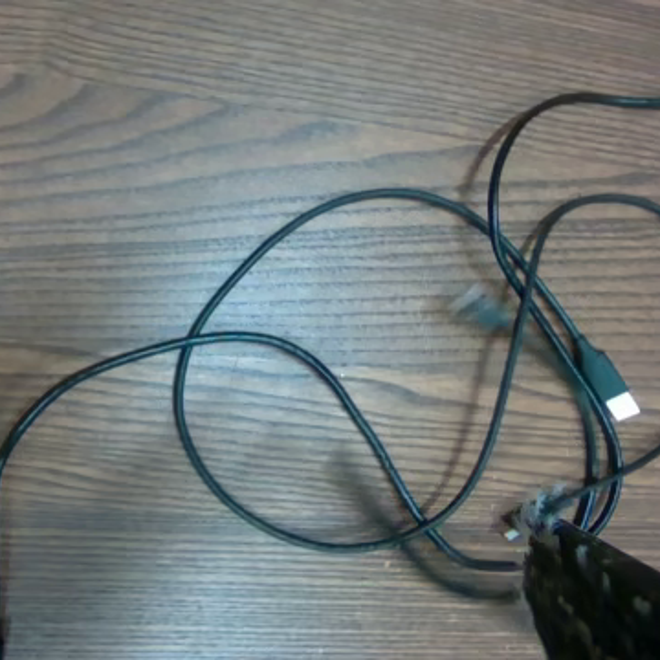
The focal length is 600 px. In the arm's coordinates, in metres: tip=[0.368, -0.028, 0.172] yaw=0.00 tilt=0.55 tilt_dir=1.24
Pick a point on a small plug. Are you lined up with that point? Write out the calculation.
Small plug: at (596, 365)
Spot straight below the gripper: (167, 428)
Error right in the image: about 0.218 m
Error up in the image: about 0.029 m
Image right, in the arm's axes = (cos(yaw), sin(yaw)) = (cos(0.00), sin(0.00)) = (1.000, 0.000)
Image up, in the arm's axes = (-sin(yaw), cos(yaw)) = (0.000, 1.000)
Move = error right * image right + error up * image up = 0.218 * (1.000, 0.000) + 0.029 * (0.000, 1.000) = (0.218, 0.029) m
Goal = tip + move = (0.368, -0.028) + (0.218, 0.029) = (0.586, 0.001) m
Distance to move = sqrt(0.218^2 + 0.029^2) = 0.220 m
Lined up (within 0.02 m)? 0.220 >= 0.02, so no
